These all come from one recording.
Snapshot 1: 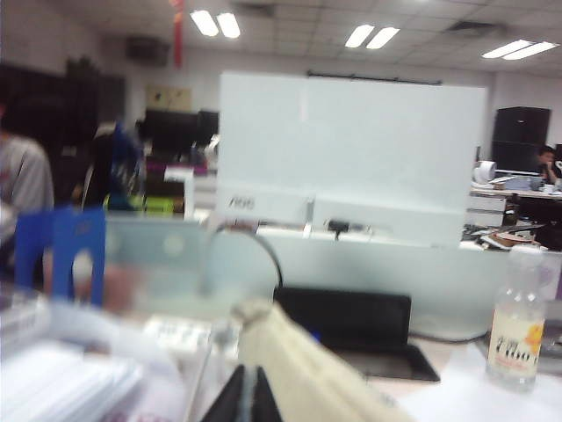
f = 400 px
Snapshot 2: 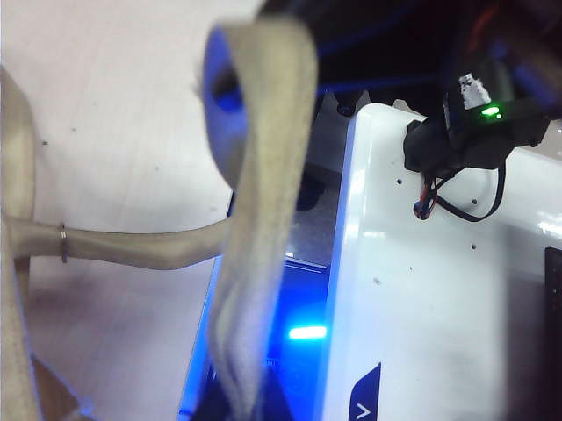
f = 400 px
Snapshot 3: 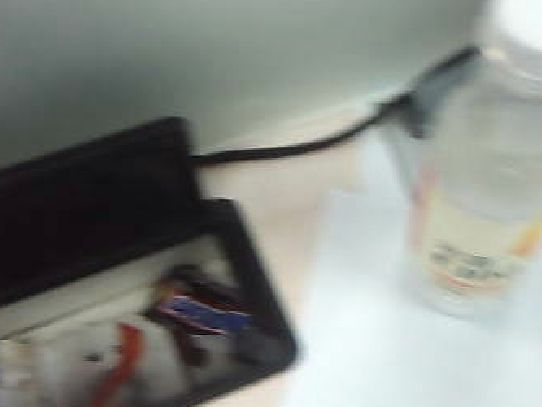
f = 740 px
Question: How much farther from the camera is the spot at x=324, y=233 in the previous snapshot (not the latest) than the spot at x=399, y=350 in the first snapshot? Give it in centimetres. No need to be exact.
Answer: 48

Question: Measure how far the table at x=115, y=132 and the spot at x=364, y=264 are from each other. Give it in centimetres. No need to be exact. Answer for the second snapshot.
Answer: 25

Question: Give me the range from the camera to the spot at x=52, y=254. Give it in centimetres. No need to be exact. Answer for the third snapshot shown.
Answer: 41

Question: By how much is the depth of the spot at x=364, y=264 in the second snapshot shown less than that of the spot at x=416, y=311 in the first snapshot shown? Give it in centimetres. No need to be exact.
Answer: 33

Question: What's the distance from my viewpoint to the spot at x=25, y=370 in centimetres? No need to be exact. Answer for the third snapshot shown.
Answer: 40

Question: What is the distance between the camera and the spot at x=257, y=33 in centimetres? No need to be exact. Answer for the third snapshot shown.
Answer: 40

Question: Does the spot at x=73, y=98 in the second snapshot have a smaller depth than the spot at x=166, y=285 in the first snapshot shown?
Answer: Yep

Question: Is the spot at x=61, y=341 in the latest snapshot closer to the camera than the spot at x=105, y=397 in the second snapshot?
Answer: Nope

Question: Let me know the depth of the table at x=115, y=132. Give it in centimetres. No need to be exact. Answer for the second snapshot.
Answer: 33

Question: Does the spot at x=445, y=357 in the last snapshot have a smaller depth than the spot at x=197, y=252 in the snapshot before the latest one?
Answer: Nope

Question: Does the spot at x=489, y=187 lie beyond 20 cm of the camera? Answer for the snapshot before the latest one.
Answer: Yep

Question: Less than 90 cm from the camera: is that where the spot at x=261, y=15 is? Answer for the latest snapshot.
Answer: Yep

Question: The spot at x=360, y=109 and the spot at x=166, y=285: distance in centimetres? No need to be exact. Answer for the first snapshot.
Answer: 50

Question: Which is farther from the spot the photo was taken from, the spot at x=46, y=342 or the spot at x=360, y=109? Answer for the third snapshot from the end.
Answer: spot at x=360, y=109

